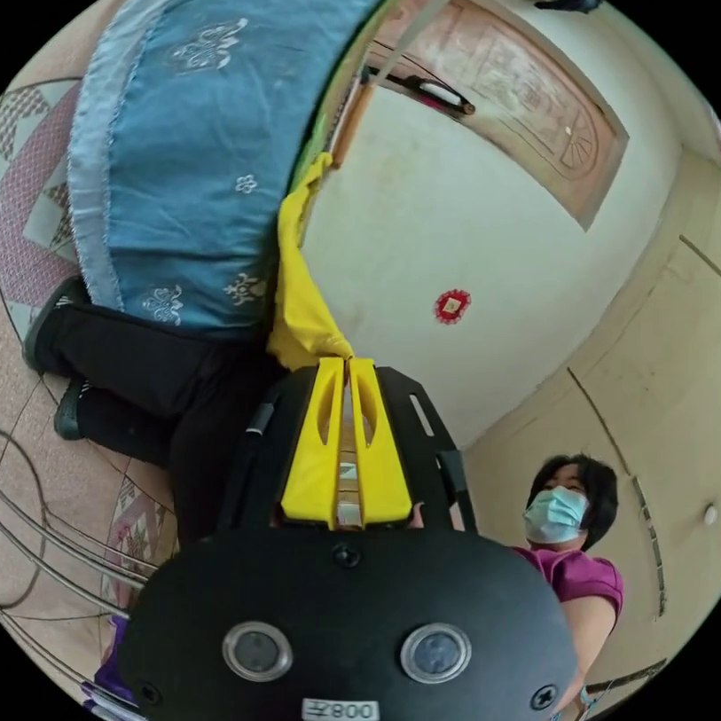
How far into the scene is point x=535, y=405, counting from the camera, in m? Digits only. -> 2.462
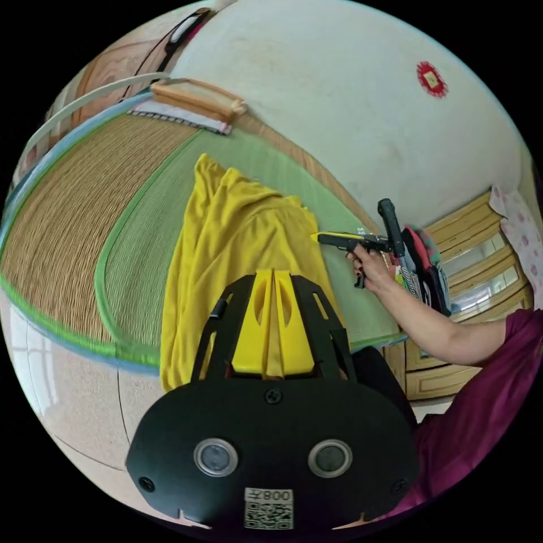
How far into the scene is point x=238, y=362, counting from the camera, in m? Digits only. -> 0.062
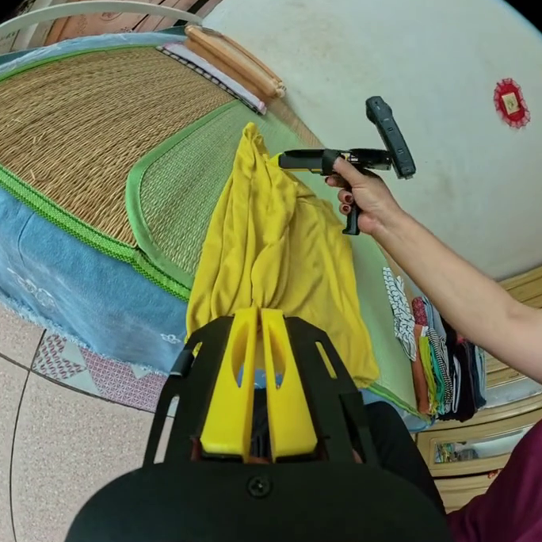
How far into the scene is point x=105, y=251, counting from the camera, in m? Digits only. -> 0.164
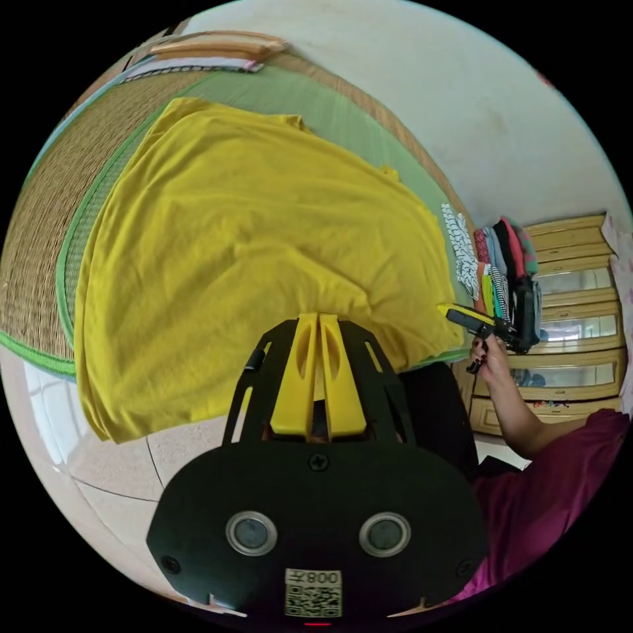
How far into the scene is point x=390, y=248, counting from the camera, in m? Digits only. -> 0.308
